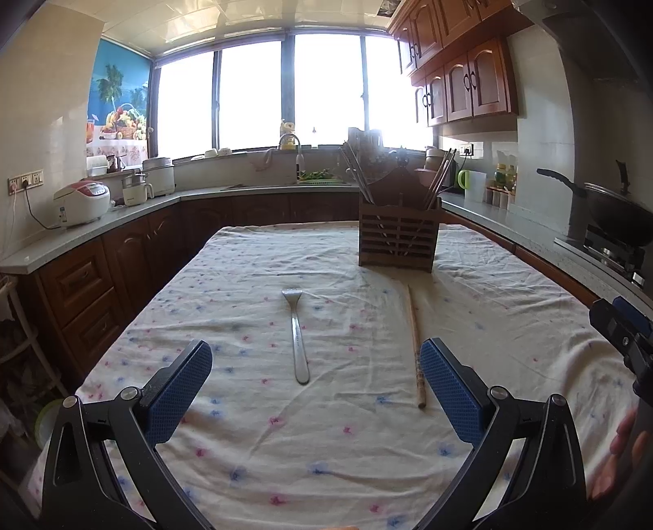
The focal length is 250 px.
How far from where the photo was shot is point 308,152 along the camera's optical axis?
70.41 inches

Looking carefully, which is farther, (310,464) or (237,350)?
(237,350)

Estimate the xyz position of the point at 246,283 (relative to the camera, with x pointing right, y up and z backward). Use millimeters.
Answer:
(-109, -26, -395)

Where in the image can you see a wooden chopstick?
[415,347]

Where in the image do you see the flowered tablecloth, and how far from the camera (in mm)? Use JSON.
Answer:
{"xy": [286, 449], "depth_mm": 148}

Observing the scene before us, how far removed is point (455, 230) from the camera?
670 mm

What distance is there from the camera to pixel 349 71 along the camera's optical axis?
1683 mm

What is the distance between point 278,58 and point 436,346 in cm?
245.4

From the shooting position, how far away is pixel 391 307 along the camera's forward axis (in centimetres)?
32.8

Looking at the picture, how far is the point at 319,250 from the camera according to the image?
1.733 ft

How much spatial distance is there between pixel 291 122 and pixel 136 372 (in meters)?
2.037

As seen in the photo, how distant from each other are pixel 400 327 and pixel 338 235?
15.16 inches

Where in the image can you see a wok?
(620,212)

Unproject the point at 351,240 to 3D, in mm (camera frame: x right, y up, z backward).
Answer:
(88, 66, -597)

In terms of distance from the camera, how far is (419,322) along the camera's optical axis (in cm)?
29.2

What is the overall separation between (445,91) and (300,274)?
1.573 meters

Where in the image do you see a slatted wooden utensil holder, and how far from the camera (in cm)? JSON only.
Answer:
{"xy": [398, 237], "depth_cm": 42.4}

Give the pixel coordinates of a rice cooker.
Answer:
(82, 202)

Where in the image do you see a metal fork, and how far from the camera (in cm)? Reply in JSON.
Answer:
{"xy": [297, 334], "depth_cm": 27.7}

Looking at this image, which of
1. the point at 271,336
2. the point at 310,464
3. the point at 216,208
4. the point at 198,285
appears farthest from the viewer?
the point at 216,208

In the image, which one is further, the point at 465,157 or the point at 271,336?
the point at 465,157

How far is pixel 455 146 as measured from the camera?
63.08 inches

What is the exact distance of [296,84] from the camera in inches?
68.67
